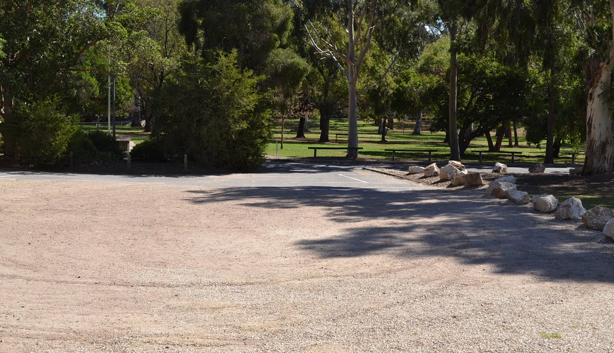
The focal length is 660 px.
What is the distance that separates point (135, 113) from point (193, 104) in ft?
180

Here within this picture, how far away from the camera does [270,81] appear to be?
3656 cm

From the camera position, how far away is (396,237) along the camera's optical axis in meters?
11.5

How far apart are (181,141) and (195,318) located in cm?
2204

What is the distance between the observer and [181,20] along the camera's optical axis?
38.0m

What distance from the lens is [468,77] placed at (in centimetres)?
4262

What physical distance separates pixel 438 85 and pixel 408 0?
35.5ft

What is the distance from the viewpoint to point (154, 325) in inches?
251

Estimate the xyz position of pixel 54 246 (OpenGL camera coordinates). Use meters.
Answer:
(-3.91, -1.09, -10.17)

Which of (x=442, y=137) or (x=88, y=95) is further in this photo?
(x=442, y=137)

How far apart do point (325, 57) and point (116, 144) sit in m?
15.1

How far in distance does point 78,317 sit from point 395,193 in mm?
13703

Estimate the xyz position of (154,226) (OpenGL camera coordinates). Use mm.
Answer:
(-2857, -935, -12328)

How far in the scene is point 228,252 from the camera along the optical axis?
1016cm

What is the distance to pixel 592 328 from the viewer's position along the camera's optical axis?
247 inches

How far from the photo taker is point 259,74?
3653cm

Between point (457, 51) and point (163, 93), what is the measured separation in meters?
15.5

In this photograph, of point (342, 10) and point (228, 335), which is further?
point (342, 10)

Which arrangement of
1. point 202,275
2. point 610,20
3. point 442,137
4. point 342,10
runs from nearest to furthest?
point 202,275 < point 610,20 < point 342,10 < point 442,137

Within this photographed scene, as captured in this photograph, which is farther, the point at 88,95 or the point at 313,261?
the point at 88,95

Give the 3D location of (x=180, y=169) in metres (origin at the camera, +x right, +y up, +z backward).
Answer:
(-5.24, 0.30, -27.22)

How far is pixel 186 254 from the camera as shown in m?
9.91

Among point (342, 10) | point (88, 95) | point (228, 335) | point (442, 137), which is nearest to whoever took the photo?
point (228, 335)
